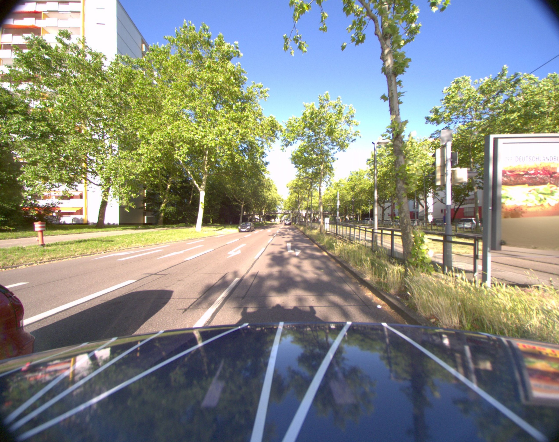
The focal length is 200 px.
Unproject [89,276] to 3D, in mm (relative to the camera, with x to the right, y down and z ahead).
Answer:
(-6378, 1868, 6723)

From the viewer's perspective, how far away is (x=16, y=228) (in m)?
14.2

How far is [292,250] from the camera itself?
432 inches

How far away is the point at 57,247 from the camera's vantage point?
35.1 feet

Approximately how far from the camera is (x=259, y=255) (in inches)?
381

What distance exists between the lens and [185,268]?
7.61 meters

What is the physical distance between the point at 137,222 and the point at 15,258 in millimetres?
36367

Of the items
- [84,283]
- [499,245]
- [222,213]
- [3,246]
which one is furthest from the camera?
[222,213]

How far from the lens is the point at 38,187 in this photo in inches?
601

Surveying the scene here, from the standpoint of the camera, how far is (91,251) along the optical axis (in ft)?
34.4

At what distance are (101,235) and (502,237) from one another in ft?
71.6

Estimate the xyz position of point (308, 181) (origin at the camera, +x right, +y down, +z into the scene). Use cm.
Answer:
(386, -519, 2654)

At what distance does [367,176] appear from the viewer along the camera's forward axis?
48523 mm

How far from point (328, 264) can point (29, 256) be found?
12.6 m

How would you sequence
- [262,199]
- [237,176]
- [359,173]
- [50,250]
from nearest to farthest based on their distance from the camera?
1. [50,250]
2. [237,176]
3. [359,173]
4. [262,199]

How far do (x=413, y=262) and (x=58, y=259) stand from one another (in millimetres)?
13488

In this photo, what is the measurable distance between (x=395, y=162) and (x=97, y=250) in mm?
14256

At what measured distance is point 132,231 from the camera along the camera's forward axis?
20.4 metres

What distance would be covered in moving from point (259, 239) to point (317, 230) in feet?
24.1

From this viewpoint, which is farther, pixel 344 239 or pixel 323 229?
pixel 323 229

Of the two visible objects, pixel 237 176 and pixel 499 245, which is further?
pixel 237 176

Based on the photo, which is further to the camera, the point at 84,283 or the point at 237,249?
the point at 237,249

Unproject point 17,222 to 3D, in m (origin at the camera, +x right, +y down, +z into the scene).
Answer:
(-19.08, 0.12, 14.70)
